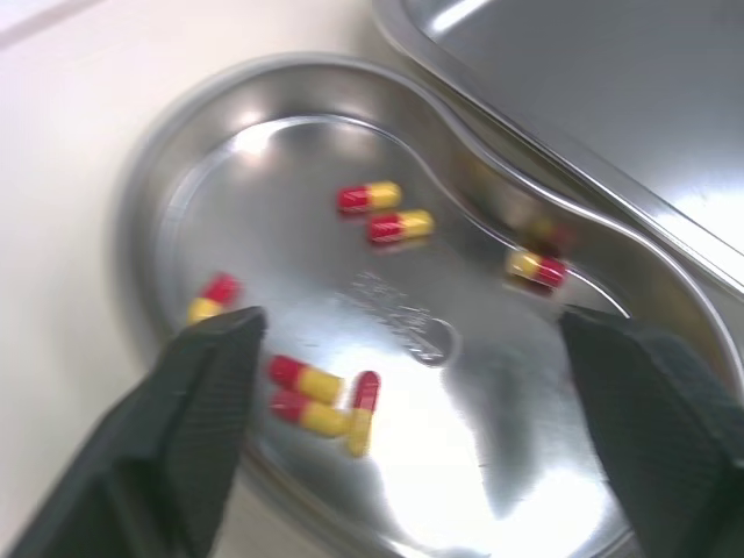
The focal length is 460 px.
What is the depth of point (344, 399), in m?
0.124
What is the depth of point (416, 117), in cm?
15.3
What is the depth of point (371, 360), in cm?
13.1
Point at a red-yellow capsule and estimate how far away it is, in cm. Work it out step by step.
Location: (321, 419)
Edges: (272, 398), (346, 430)
Apparent span = √((346 - 272)² + (430 - 398)²) = 81 px
True span ≈ 2.1 cm
Distance from the camera = focal length × true span / apparent span = 460 × 2.1 / 81 = 11.9 cm
